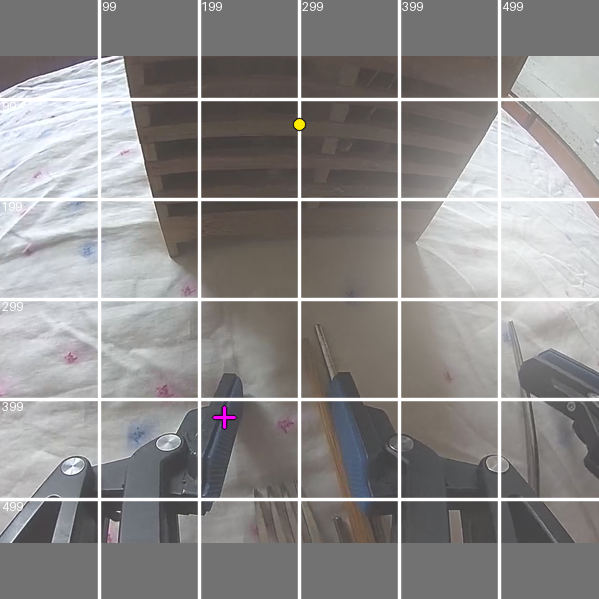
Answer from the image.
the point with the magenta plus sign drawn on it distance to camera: 9.3 centimetres
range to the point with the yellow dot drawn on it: 10.5 centimetres
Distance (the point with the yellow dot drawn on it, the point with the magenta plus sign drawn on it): 10.1 centimetres
